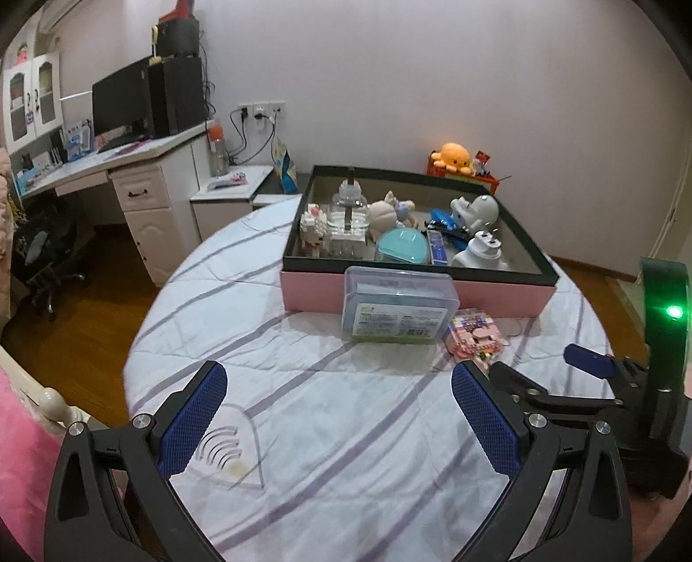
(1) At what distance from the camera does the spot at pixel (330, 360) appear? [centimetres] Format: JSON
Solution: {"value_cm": 20.6}
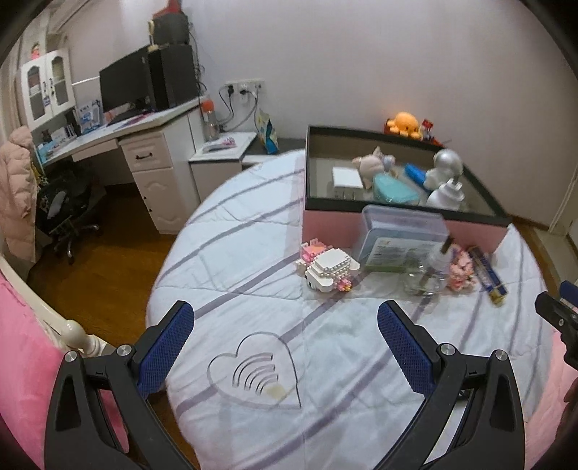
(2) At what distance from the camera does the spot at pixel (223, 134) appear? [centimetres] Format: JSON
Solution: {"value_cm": 125.1}
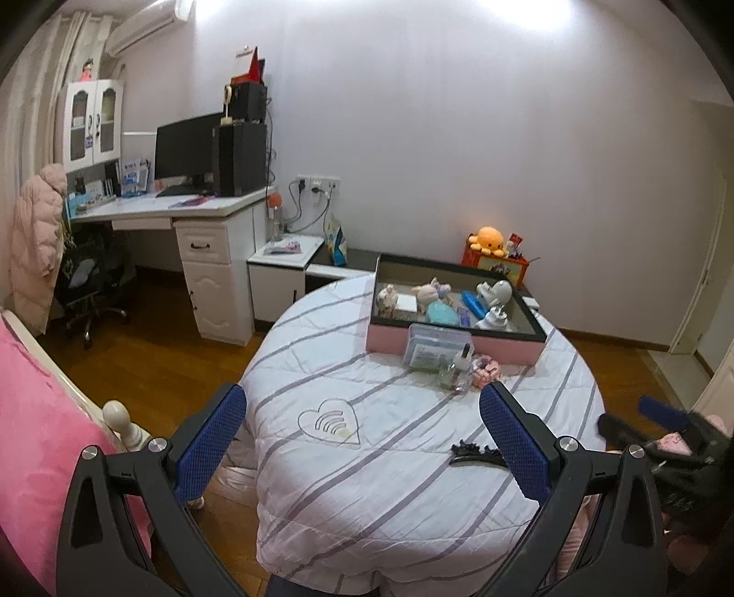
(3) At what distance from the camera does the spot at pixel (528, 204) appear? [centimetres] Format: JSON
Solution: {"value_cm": 130.9}
